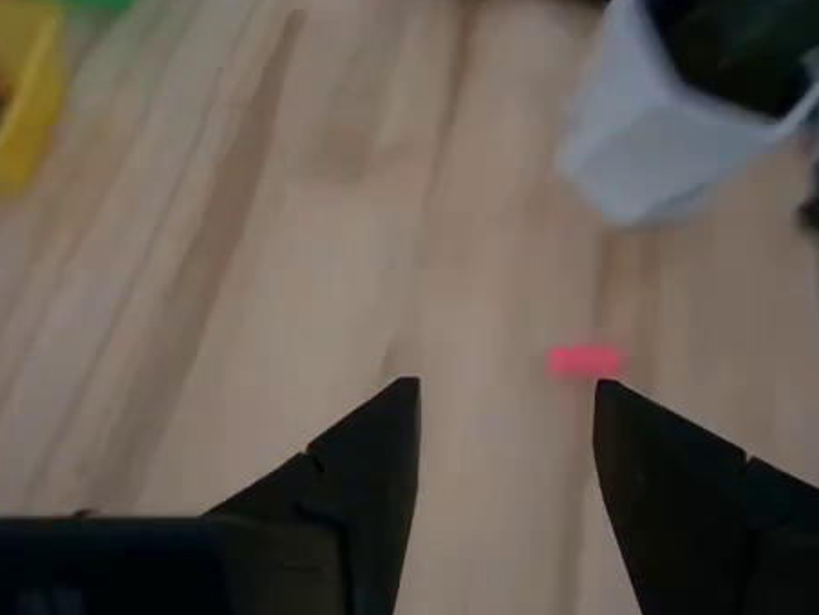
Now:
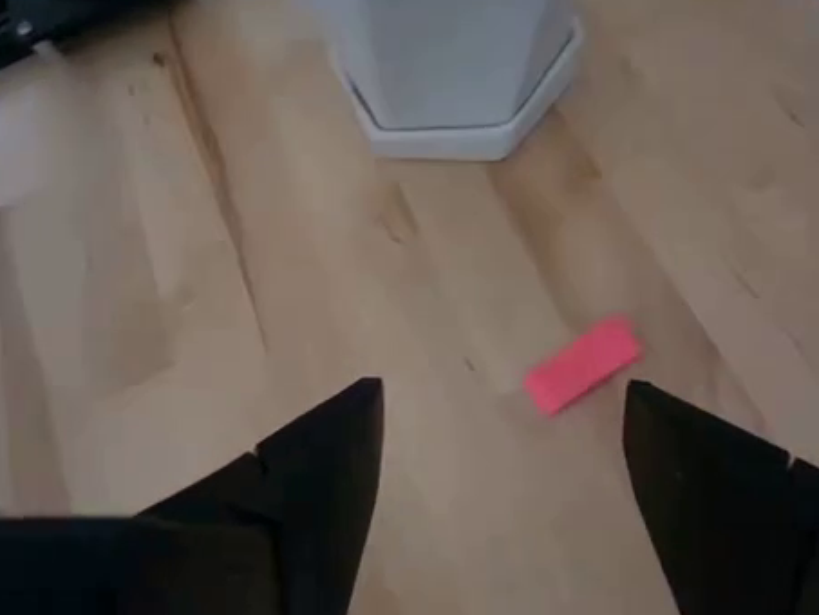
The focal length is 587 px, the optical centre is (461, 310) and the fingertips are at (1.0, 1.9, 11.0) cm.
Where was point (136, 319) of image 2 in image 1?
[353, 143]
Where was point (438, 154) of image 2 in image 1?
[589, 197]
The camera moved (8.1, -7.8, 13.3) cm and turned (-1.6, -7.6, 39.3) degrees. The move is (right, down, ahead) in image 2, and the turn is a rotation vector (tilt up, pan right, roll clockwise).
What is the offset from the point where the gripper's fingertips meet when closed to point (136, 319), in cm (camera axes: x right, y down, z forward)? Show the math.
In image 1: (353, 143)
Lens distortion: small
With the camera's turn undone = (353, 143) rotated by (1.6, 7.6, -39.3) degrees = (341, 210)
Disparity in x = 341 - 136 = 205 px
Pixels from centre = 341 - 461 = -120 px
Depth = (focal length · move right - pixels from centre · move ahead) / disparity = (587 · 8.1 - (-120) · 13.3) / 205 = (4754.7 - (-1596)) / 205 = 6350.7 / 205 = 31.0 cm
Right of the camera = (x - centre x) · depth / focal length = (136 - 461) · 31.0 / 587 = -17.2 cm
Down from the camera = (y - centre y) · depth / focal length = (319 - 310) · 31.0 / 587 = 0.5 cm
From the fingertips = (right, down, depth) - fingertips = (-17.2, 0.5, 31.0) - (1.0, 1.9, 11.0) = (-18.2, -1.4, 20.0) cm
Between the fingers? no
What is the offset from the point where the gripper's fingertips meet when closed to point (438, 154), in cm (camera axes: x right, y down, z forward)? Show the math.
In image 1: (589, 197)
Lens distortion: small
With the camera's turn undone = (589, 197) rotated by (1.6, 7.6, -39.3) degrees = (557, 94)
Disparity in x = 557 - 438 = 119 px
Pixels from centre = 557 - 461 = 96 px
Depth = (focal length · move right - pixels from centre · move ahead) / disparity = (587 · 8.1 - 96 · 13.3) / 119 = (4754.7 - 1276.8) / 119 = 3477.9 / 119 = 29.2 cm
Right of the camera = (x - centre x) · depth / focal length = (438 - 461) · 29.2 / 587 = -1.1 cm
Down from the camera = (y - centre y) · depth / focal length = (154 - 310) · 29.2 / 587 = -7.8 cm
From the fingertips = (right, down, depth) - fingertips = (-1.1, -7.8, 29.2) - (1.0, 1.9, 11.0) = (-2.1, -9.7, 18.2) cm
Between the fingers? no
